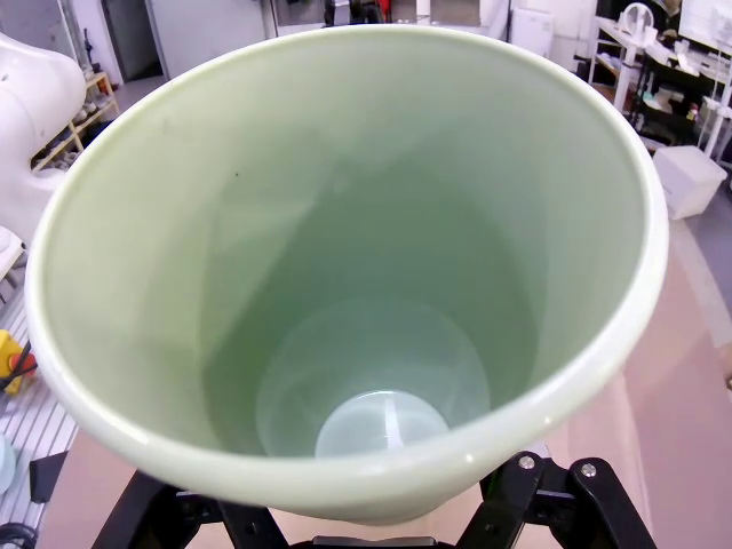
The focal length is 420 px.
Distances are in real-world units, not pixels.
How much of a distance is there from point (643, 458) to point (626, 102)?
2614 mm

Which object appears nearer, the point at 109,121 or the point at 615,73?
the point at 615,73

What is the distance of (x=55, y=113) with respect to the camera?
364 mm

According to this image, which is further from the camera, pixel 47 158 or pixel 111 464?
pixel 47 158

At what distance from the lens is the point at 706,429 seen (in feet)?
0.820

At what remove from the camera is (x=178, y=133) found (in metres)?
0.102

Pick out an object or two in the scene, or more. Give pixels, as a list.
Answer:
- pale green cup [344,253]

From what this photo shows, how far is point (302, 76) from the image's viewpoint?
11.1 cm

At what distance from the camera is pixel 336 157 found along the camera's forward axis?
127 millimetres

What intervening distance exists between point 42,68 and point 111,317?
509 mm

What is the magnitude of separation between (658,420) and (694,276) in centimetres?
173.9

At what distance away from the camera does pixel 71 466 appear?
26.9 cm

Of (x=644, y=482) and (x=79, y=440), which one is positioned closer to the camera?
(x=644, y=482)

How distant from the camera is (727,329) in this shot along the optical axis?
1.268m

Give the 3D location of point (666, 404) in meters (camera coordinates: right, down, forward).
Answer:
(0.244, 0.099, 0.273)

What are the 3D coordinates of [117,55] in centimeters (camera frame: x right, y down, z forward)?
(-295.7, -266.3, 366.1)

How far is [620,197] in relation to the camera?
6.9 cm

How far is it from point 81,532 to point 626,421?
43.6cm
